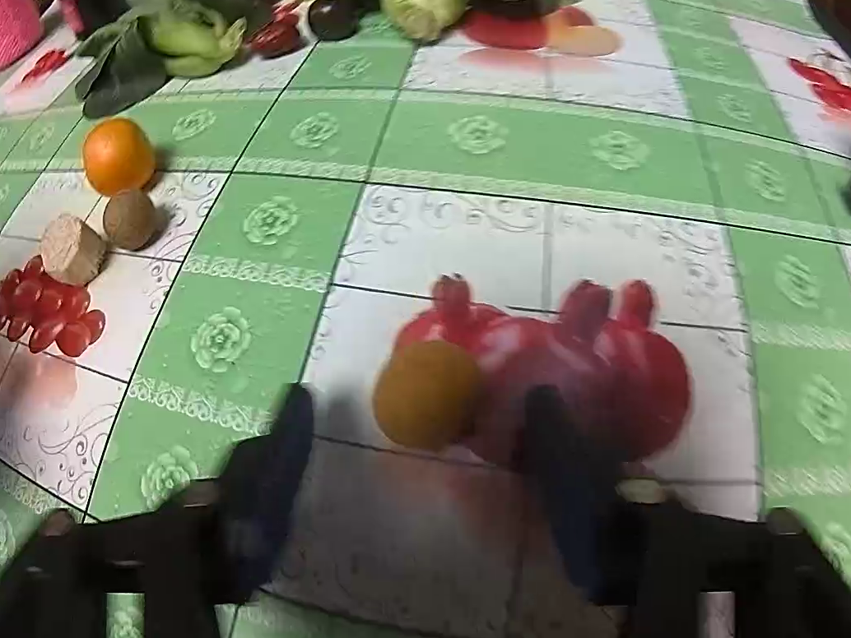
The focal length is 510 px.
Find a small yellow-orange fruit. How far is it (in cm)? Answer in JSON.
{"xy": [425, 395], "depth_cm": 11.4}
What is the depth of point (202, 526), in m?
0.069
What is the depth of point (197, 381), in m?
0.143
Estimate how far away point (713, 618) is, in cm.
8.9
